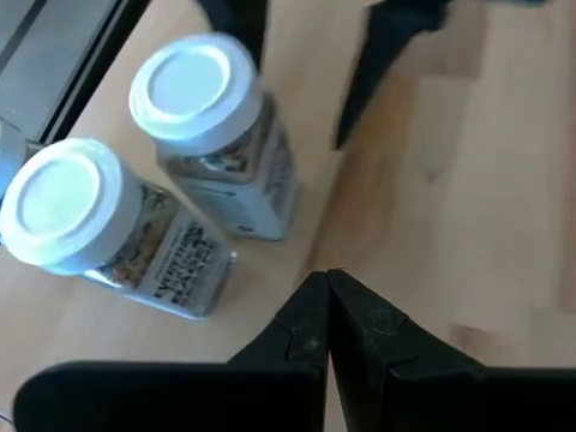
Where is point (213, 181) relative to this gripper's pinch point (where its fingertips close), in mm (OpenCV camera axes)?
(-40, -34, 46)

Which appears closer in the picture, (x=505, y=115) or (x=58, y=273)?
(x=58, y=273)

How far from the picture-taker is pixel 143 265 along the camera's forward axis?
143mm

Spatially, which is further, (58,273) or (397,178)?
(397,178)

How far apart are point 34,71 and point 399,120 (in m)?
1.842

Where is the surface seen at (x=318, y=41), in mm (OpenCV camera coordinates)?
(21, -121, 270)

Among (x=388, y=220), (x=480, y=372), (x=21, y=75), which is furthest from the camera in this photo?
(x=21, y=75)

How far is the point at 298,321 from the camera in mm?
72

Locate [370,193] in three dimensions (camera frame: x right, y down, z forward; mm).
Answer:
(56, -15, 268)

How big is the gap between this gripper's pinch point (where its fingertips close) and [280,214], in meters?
0.091

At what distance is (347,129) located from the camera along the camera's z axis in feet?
0.623

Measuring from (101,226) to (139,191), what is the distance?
2.0 cm

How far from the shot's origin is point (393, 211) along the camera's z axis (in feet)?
0.854

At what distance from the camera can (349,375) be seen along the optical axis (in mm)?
79

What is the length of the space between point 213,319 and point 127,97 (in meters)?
0.179

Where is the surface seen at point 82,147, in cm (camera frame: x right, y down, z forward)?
(-6.9, -2.3, 12.9)

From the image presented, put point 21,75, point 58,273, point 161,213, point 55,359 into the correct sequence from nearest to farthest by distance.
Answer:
point 58,273 → point 161,213 → point 55,359 → point 21,75

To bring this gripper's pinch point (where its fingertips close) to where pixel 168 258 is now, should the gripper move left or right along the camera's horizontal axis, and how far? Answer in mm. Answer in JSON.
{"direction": "left", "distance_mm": 58}

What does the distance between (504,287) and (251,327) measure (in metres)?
0.151

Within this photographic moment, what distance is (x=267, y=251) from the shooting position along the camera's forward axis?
21.7cm

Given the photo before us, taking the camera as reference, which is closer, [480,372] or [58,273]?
[480,372]

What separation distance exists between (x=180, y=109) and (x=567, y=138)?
0.257m

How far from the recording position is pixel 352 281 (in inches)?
3.74

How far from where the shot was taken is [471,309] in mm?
229

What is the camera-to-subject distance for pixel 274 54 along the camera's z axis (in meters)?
0.274

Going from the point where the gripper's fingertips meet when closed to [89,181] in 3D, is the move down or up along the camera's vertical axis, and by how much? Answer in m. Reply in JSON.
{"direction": "up", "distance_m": 0.031}

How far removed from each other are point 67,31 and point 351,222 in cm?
190.8
